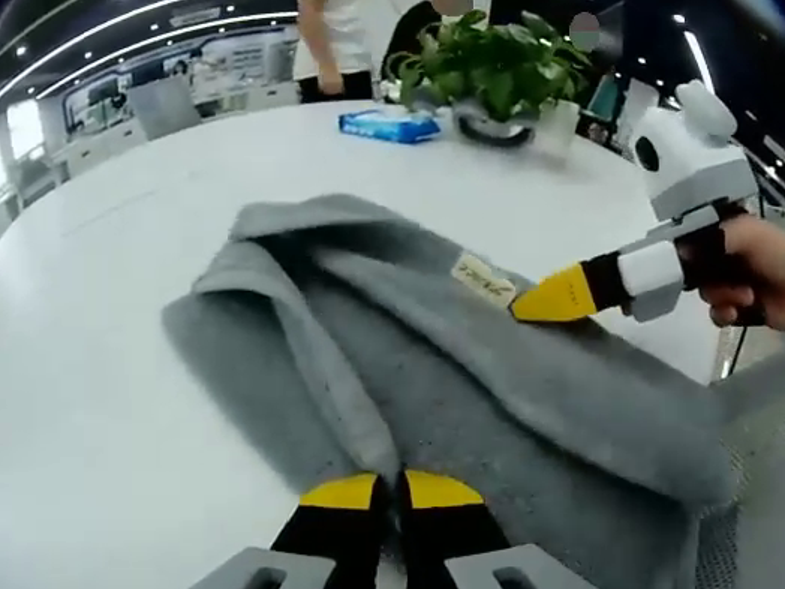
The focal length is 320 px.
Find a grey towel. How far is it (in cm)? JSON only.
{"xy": [349, 369], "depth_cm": 13.7}
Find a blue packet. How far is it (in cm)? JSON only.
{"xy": [403, 129], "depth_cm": 44.3}
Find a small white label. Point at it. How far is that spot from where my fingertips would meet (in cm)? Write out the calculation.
Where the fingertips would meet: pixel (377, 462), depth ~ 12.4 cm
Small white label: pixel (469, 269), depth ~ 17.7 cm
Ahead = object depth - fingertip depth = 17.7 - 12.4 = 5.3 cm
Right of the fingertips ~ 5.2 cm
Down from the fingertips ~ -9.2 cm
Total distance = sqrt(ahead**2 + right**2 + down**2) = sqrt(5.3**2 + 5.2**2 + (-9.2)**2) = 11.8 cm
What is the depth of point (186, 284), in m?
0.20
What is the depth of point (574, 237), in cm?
28.6
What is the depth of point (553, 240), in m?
0.27
